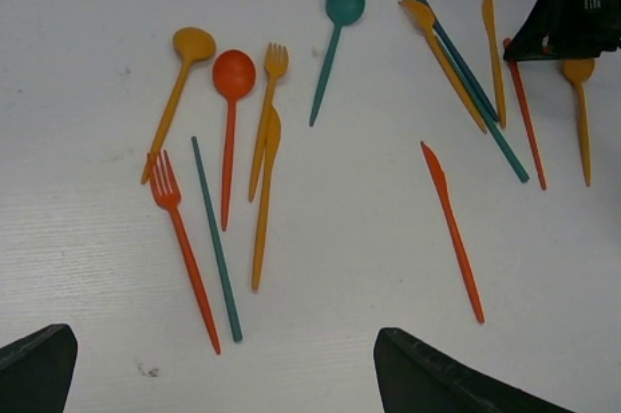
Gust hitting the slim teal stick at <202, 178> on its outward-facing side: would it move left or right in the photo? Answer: right
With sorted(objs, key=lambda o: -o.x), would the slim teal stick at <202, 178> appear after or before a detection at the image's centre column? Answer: after
